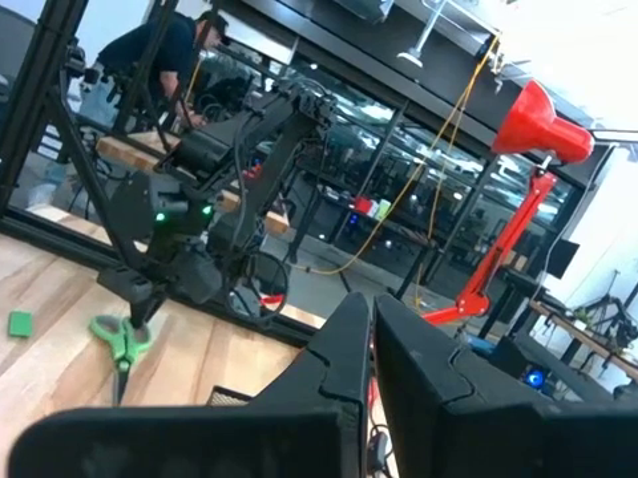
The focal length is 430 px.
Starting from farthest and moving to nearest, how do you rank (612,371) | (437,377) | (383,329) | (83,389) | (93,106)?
(612,371) → (93,106) → (83,389) → (383,329) → (437,377)

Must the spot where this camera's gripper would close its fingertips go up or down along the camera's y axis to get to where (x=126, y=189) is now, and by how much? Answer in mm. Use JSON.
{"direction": "up", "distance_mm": 73}

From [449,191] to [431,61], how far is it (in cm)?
129.6

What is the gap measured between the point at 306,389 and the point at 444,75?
4645mm

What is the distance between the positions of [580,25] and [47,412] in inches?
156.41

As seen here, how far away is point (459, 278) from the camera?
14.997 feet

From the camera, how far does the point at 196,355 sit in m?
0.609

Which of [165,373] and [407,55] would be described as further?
[407,55]

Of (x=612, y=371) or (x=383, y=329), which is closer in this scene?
(x=383, y=329)

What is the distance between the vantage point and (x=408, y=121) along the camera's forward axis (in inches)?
168.14

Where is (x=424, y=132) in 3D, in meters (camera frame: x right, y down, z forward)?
(1.061, -1.072, 4.300)

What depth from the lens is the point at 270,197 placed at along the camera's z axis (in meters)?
0.708

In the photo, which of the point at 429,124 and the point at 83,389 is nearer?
the point at 83,389

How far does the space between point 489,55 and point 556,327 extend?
2.622 metres

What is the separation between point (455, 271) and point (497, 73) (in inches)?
80.92

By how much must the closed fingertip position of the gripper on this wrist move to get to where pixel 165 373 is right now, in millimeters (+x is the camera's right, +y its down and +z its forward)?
(-204, 147, 432)

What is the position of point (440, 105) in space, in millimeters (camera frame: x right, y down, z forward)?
(1215, -1333, 4267)

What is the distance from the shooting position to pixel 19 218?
702mm

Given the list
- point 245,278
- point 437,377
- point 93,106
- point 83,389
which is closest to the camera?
point 437,377

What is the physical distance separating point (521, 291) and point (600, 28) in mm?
2092

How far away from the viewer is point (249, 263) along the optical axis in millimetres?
727

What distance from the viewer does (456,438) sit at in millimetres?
56

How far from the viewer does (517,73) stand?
13.622 ft

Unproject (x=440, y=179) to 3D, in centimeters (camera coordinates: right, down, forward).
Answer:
(124.5, -60.4, 438.1)

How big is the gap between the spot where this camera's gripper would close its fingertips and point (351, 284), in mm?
4236

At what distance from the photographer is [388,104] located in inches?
166.51

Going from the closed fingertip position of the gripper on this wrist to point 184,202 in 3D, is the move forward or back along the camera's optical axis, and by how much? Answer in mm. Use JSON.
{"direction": "forward", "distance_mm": 426}
